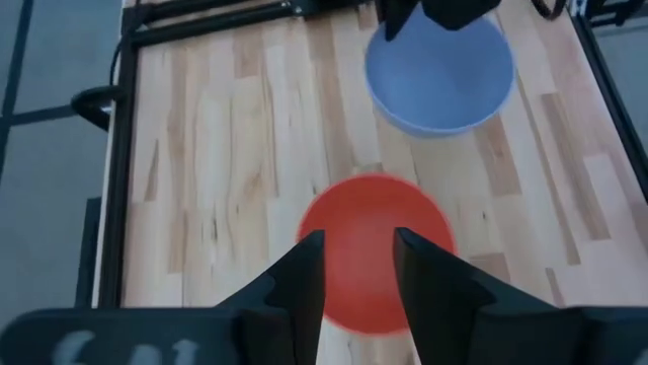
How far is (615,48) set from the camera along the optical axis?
133.2 cm

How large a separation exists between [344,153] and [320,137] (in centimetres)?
4.6

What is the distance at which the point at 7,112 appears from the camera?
1719 millimetres

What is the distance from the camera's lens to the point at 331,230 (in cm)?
34.7

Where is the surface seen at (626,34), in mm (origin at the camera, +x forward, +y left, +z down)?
(1342, -1236, -622)

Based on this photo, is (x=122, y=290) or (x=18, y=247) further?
(x=18, y=247)

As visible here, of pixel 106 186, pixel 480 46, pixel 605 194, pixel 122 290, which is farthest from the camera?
pixel 106 186

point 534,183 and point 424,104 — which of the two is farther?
point 534,183

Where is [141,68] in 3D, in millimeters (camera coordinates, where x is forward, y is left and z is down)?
(586, 335, -212)

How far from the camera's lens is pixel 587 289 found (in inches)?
15.44

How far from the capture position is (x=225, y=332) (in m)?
0.035

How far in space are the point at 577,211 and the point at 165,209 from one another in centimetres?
57.7

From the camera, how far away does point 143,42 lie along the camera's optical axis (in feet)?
1.932

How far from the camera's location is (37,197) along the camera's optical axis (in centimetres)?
153.8

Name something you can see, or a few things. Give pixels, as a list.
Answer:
- red bowl (374, 248)

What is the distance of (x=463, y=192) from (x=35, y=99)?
2.192 m

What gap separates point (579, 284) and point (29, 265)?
6.406ft

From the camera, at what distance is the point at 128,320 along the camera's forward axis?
0.115 ft
